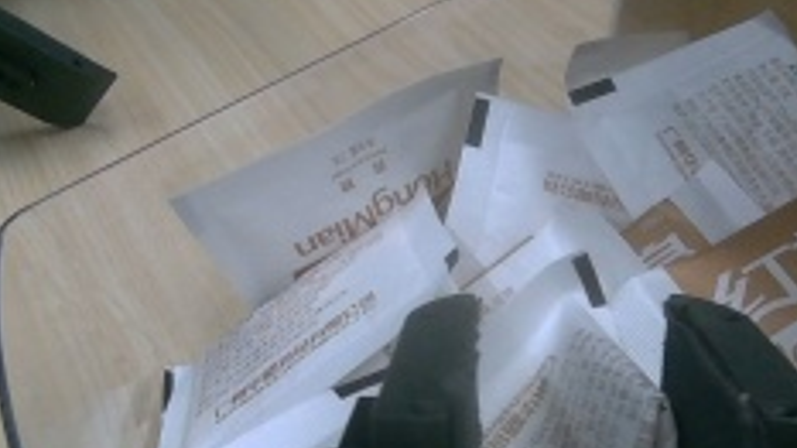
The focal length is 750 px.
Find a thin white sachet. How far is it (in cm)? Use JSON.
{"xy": [309, 336], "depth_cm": 13.2}
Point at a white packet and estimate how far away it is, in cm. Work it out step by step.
Position in the image: (275, 217)
Opposite edges: (211, 253), (464, 132)
Size in pixels = sqrt((464 - 211)^2 + (253 - 132)^2) = 280 px
Physical size ≈ 5.5 cm
Distance from the camera = focal length * physical size / size in pixels = 750 * 5.5 / 280 = 14.7 cm
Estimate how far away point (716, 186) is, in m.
0.138
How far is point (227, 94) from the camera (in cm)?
24.0
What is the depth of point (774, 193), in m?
0.136
